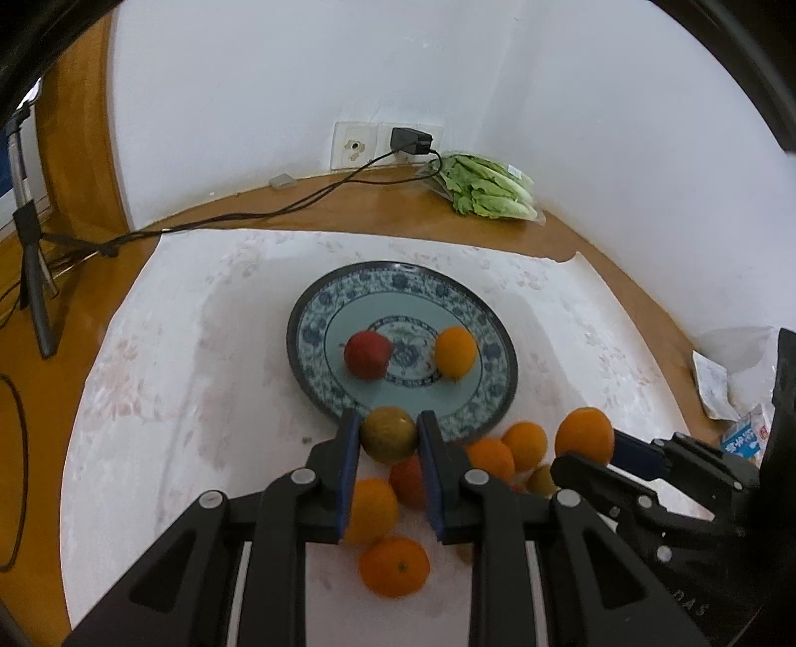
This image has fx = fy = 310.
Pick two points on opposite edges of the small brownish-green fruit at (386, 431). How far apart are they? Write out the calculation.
True size ≈ 2.3 cm
Edges: (377, 407), (399, 462)
Size in the image = √((399 - 377)² + (462 - 407)²) = 59 px
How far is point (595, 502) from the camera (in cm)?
8.9
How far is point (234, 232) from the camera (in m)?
0.30
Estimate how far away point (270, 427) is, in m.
0.17
